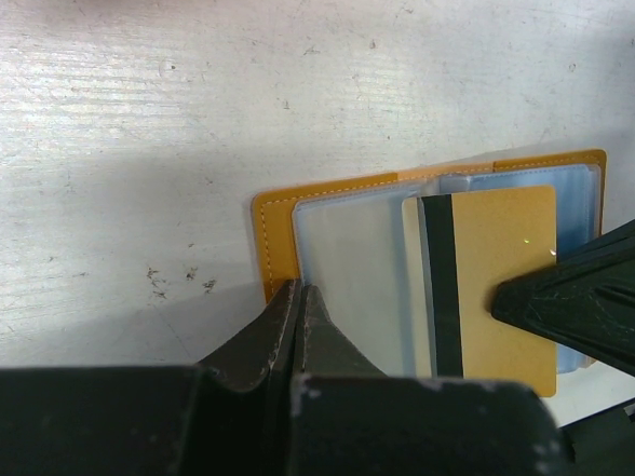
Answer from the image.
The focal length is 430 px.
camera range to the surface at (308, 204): 5.9 in
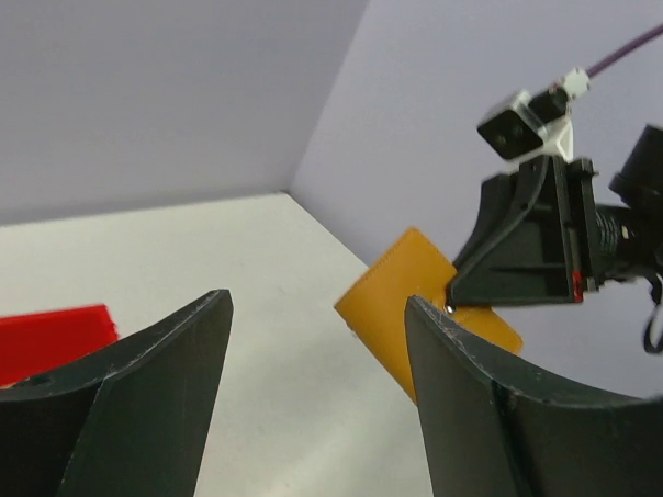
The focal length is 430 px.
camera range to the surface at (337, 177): 36.7 in
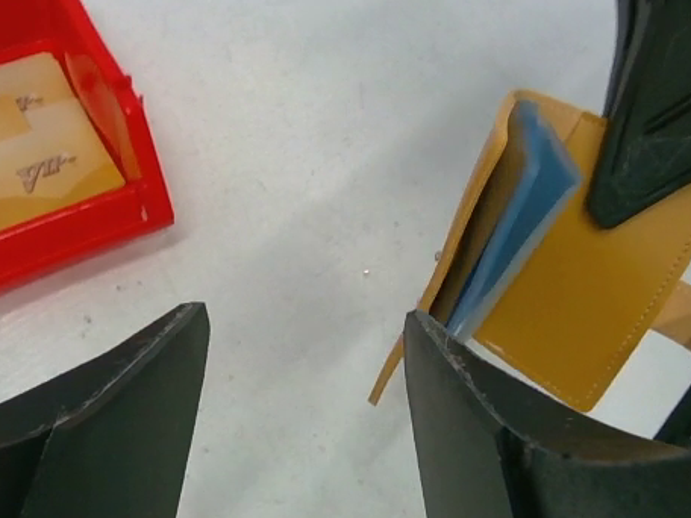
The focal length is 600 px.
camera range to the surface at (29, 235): 11.1 in
